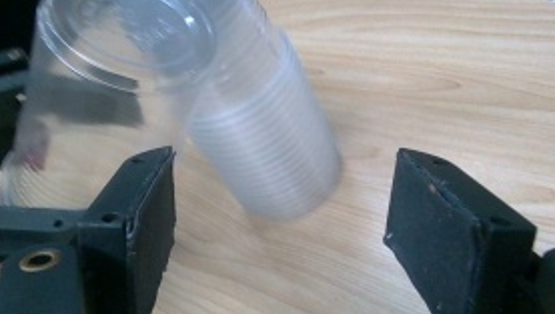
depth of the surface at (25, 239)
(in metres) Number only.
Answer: 0.136
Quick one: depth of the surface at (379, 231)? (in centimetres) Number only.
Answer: 23.6
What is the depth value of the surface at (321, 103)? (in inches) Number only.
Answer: 12.4
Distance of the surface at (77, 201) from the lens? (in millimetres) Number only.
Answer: 142
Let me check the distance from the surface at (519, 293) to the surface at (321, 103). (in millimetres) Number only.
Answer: 251
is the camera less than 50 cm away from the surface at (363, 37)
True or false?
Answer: True
